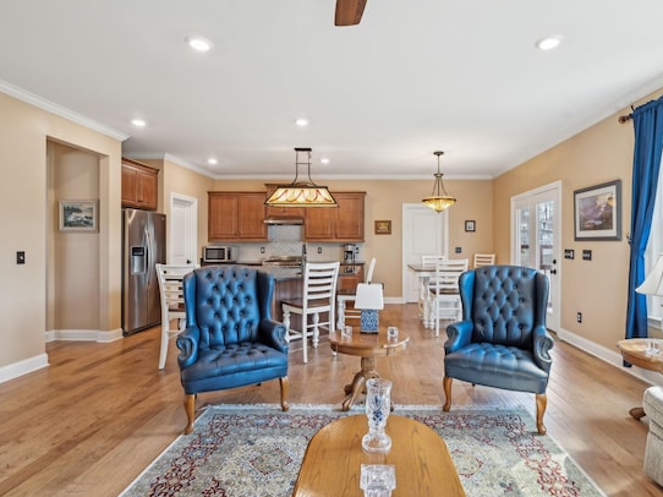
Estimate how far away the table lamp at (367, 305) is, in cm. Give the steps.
Endpoints: (369, 283), (369, 334)
Actual size ≈ 39.5 cm
Apparent size = 334 − 283 = 51 px
Focal length ≈ 370 px
Depth = focal length × actual size / apparent size = 370 × 39.5 / 51 = 286.6 cm
